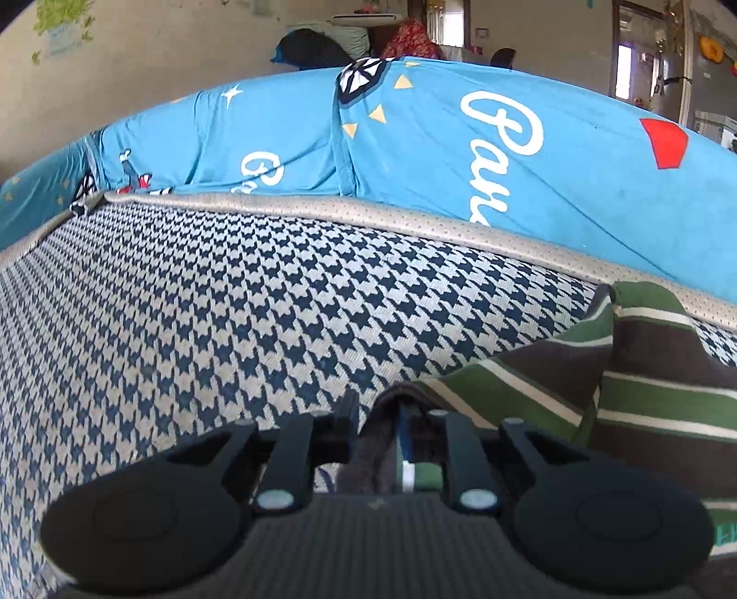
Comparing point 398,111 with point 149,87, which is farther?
point 149,87

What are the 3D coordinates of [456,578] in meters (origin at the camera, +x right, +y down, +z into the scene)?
(0.012, 0.038, 0.039)

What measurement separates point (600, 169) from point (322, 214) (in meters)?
0.284

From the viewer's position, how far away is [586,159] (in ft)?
0.821

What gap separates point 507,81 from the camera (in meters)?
0.260

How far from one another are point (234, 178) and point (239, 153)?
0.036 meters

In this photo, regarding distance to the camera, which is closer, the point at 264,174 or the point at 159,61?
the point at 264,174

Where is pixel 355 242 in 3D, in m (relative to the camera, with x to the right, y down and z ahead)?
(-0.019, -0.069, 0.309)

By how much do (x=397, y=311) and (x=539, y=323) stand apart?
0.099m

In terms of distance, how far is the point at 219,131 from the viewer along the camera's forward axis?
1.320 ft

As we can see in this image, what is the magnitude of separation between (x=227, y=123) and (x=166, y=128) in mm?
171

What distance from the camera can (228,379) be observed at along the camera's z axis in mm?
196

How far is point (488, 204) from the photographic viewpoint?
0.305 metres

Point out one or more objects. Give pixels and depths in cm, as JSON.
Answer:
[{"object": "checked mattress", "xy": [207, 323], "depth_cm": 23.6}]

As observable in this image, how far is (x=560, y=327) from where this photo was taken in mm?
213

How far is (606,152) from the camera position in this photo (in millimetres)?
239

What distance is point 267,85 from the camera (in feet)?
1.159

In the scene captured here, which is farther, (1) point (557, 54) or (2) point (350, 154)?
(1) point (557, 54)
